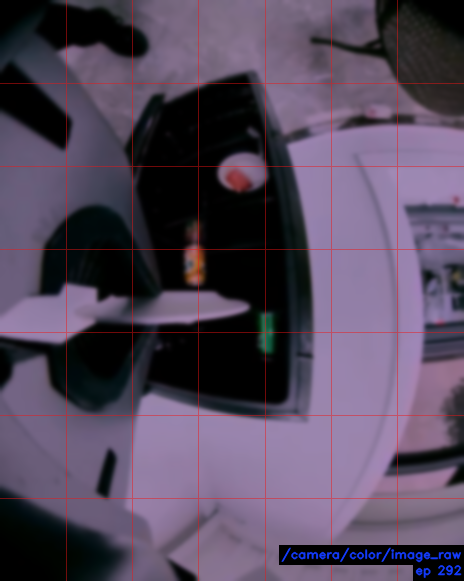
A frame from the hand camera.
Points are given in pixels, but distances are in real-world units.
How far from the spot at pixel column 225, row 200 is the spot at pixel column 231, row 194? 3.3 centimetres
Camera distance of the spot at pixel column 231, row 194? 54.1 centimetres
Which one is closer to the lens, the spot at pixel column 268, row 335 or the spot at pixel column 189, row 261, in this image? the spot at pixel column 268, row 335
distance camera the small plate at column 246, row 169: 40.2 centimetres
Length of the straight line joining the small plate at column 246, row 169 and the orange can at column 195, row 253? 29.0 centimetres
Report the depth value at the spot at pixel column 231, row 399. 22.8 centimetres
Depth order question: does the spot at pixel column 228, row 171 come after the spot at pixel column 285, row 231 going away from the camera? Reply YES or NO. YES
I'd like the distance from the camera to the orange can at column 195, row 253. 44.6 centimetres
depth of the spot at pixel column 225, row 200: 54.9 centimetres
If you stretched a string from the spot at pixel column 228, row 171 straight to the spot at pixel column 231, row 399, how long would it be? 55.0 centimetres
